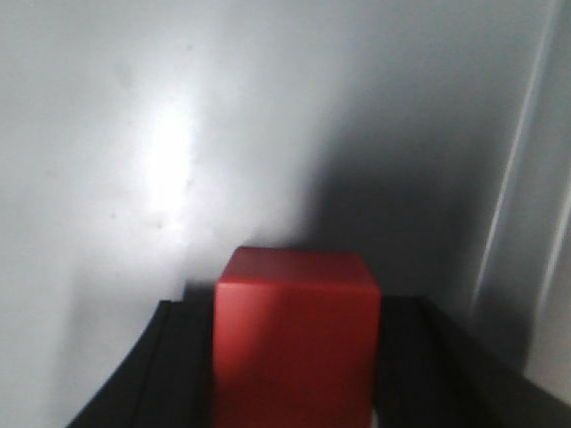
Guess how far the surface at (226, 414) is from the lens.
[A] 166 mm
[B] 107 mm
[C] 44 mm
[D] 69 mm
B
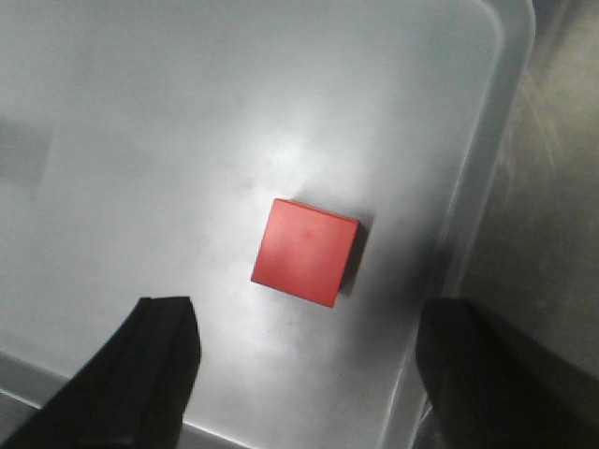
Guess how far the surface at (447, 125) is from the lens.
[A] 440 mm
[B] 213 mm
B
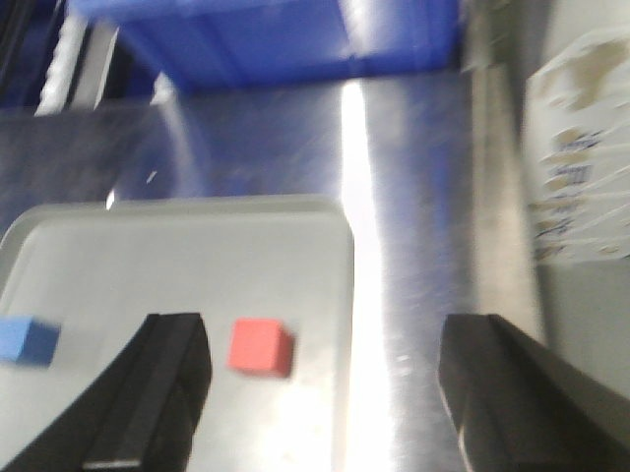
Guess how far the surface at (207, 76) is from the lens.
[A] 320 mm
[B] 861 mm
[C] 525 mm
C
